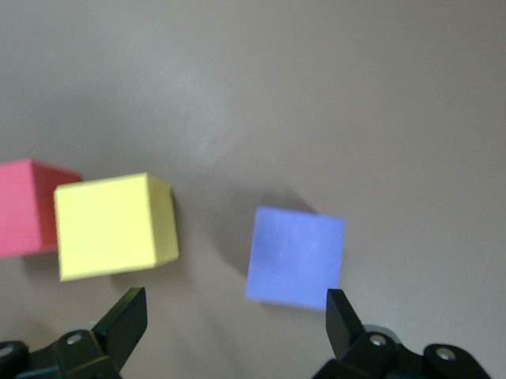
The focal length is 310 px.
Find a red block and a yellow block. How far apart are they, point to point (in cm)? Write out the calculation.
Red block: pixel (28, 208), depth ≈ 20.3 cm
Yellow block: pixel (111, 225), depth ≈ 20.1 cm
Gap across the image ≈ 5.8 cm
Depth gap = 20.3 − 20.1 = 0.2 cm
Total distance = √(gap across the image² + depth gap²) = √(5.8² + 0.2²) = 5.8 cm
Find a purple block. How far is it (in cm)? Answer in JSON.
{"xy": [295, 255], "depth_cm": 20.1}
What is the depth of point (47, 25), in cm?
27.7
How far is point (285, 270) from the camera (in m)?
0.201
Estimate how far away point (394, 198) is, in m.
0.264
